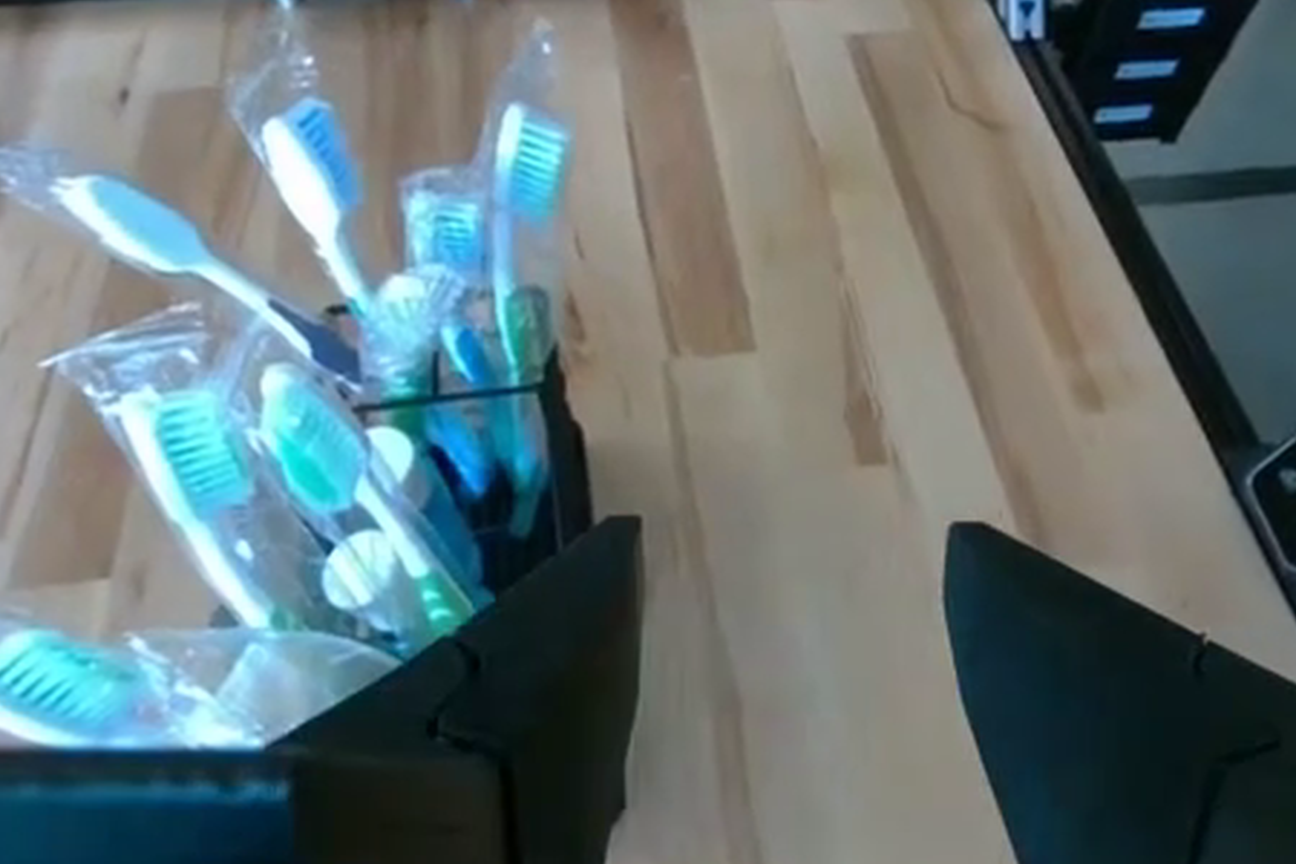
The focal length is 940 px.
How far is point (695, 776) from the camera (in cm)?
32.3
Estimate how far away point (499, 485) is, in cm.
33.4
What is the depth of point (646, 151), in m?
0.488
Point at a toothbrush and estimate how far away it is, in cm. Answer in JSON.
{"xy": [136, 223], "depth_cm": 21.7}
